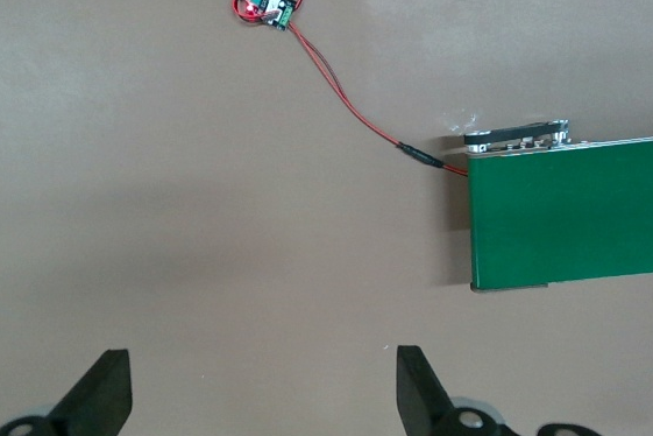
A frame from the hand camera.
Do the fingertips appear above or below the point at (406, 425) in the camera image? above
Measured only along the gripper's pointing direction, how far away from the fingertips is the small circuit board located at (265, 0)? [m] approx. 0.361 metres
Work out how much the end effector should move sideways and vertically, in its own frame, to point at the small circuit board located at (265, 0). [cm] 2.3 centimetres left, 23.9 centimetres up
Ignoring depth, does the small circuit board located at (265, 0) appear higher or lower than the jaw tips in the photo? higher
